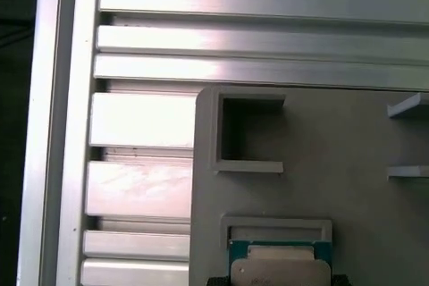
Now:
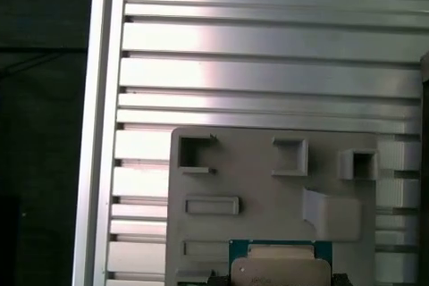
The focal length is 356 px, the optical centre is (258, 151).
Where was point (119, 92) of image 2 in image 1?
[98, 24]
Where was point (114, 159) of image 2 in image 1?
[90, 147]
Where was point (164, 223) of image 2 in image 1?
[184, 268]
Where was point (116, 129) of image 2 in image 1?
[94, 90]
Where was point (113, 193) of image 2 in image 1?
[87, 210]
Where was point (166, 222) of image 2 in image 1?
[187, 266]
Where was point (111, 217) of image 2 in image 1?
[84, 256]
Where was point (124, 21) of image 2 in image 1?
out of view
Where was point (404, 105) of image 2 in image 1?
out of view
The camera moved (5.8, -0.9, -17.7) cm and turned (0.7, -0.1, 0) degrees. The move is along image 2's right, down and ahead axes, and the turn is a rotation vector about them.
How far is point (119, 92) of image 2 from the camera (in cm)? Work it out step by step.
Same point in image 1: (98, 24)
Lens distortion: small
Without the rotation = (98, 24) rotated by (-0.7, 0.1, 0) degrees = (99, 29)
Disparity in y = 29 - 92 = -63 px
Pixels from centre = 29 - 151 = -122 px
Depth = (focal length · move down - pixels from centre · move ahead) / disparity = (356 · (-0.9) - (-122) · (-17.7)) / (-63) = (-320.4 - 2159.4) / (-63) = -2479.8 / (-63) = 39.4 cm
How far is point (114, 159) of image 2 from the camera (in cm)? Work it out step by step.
Same point in image 1: (90, 147)
Lens distortion: small
Without the rotation = (90, 147) rotated by (-0.7, 0.1, 0) degrees = (91, 151)
Disparity in x = 91 - 114 = -23 px
Pixels from centre = 91 - 258 = -167 px
Depth = (focal length · move right - pixels from centre · move ahead) / disparity = (356 · 5.8 - (-167) · (-17.7)) / (-23) = (2064.8 - 2955.9) / (-23) = -891.1 / (-23) = 38.7 cm
